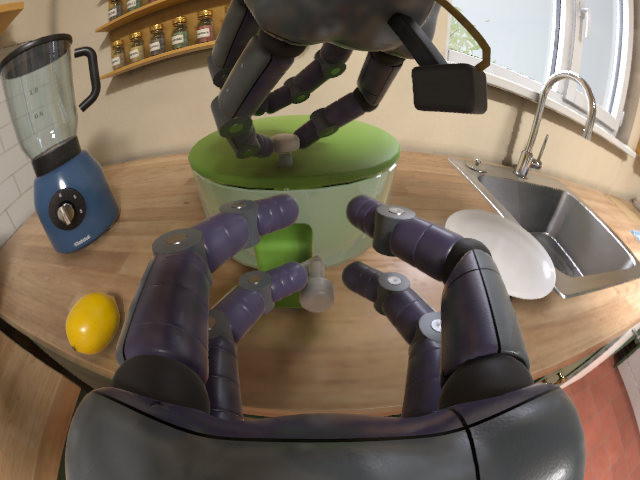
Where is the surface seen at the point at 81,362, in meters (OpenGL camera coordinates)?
(-0.285, -0.146, -0.183)

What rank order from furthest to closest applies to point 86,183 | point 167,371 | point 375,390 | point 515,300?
point 86,183, point 515,300, point 375,390, point 167,371

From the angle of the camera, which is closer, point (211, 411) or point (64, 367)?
point (211, 411)

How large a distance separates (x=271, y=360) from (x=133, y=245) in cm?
29.5

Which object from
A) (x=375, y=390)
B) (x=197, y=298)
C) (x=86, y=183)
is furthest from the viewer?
(x=86, y=183)

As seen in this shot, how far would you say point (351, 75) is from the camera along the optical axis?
534mm

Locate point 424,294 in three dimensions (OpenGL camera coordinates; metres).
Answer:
(0.121, -0.063, -0.273)

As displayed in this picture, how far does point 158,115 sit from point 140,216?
0.388 meters

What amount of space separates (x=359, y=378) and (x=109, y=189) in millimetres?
508

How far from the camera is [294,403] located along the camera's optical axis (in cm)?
18.1

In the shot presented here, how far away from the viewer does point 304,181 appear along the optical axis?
7.81 inches

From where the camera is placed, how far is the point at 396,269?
304 millimetres

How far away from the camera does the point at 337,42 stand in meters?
0.090

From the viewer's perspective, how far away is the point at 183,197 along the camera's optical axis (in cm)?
44.1

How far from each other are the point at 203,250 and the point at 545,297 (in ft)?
1.335

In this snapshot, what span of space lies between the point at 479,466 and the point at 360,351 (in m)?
0.216

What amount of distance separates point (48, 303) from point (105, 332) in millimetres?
198

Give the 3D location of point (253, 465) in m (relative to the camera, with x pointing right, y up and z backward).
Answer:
(-0.008, -0.026, -0.020)

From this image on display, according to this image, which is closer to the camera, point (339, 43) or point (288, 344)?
point (339, 43)

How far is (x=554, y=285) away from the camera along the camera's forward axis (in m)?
0.245

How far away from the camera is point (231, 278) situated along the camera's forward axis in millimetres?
288

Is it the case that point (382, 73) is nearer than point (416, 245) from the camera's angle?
No

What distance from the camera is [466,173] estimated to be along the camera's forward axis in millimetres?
558
